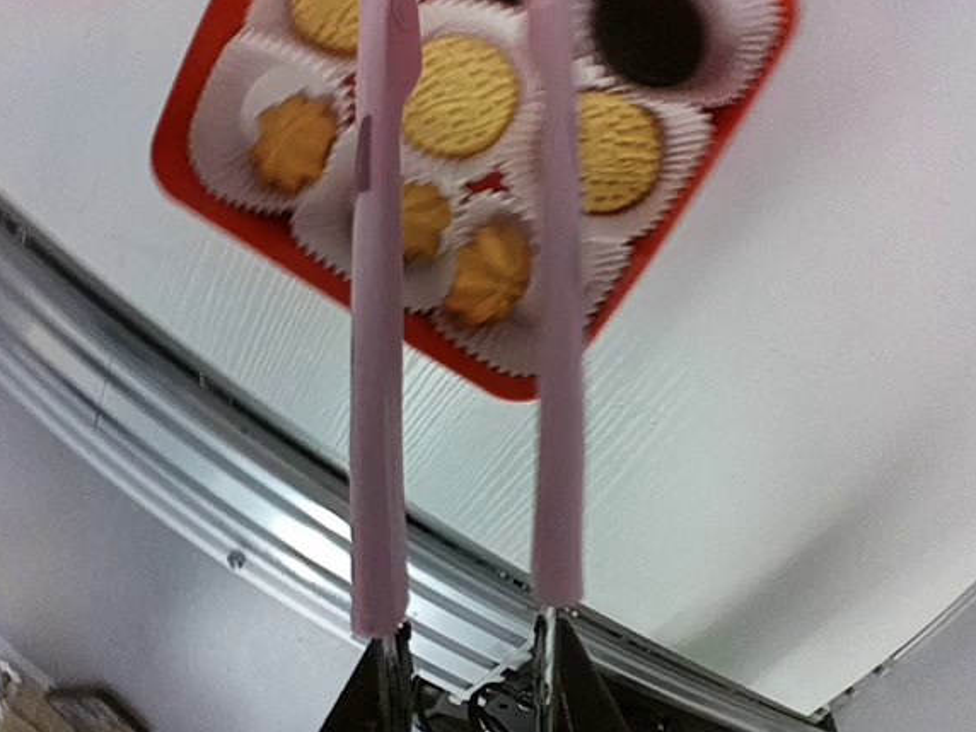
Work out how far left or right the white paper cup at column 260, row 69 is from the claw. Tell me briefly.
Answer: 8.5 cm to the left or so.
how far to the golden flower-shaped cookie at column 495, row 263 from the fingertips
Tell me briefly.
Answer: 15.1 cm from the fingertips.
Estimate how much forward motion is left before the fingertips draw even with the white paper cup at column 260, row 69. Tell me briefly.
Answer: Still 18.0 cm.
How far is the red tray at column 268, row 234 from the fingertips, broken down into sideways, up-down and forward-back? Reply in plain English.
Answer: 7.9 cm to the left, 3.2 cm up and 15.8 cm forward from the fingertips.
